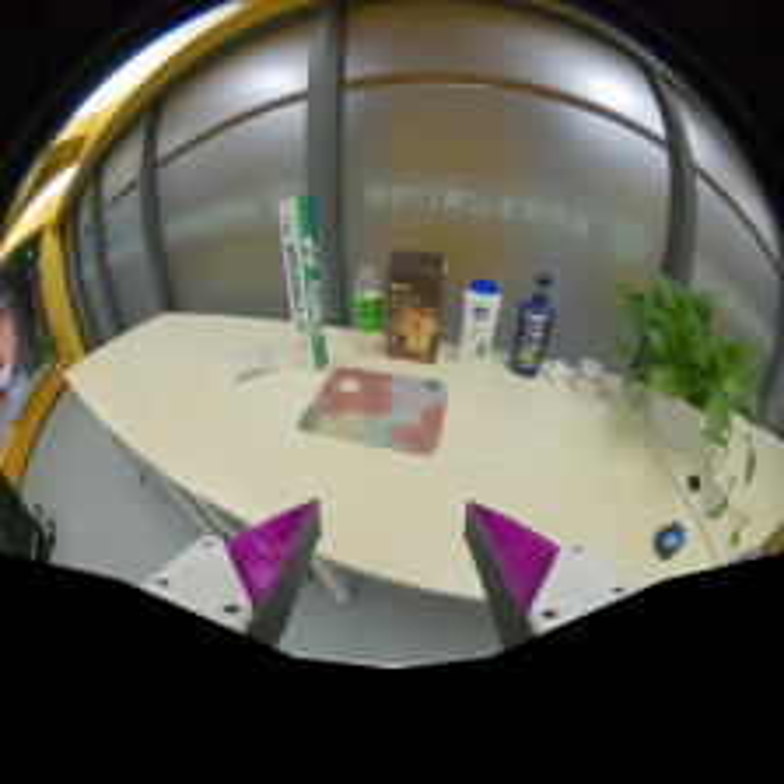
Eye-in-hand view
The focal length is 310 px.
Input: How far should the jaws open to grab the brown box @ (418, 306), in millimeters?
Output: about 120 mm
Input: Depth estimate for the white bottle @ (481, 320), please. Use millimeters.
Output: about 620 mm
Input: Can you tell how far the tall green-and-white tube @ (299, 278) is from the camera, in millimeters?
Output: about 548 mm
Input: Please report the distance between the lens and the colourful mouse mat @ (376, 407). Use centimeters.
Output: about 58.6 cm
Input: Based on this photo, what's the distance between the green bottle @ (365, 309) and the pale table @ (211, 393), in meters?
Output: about 0.407 m
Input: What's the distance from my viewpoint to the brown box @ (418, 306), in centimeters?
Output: about 62.8 cm
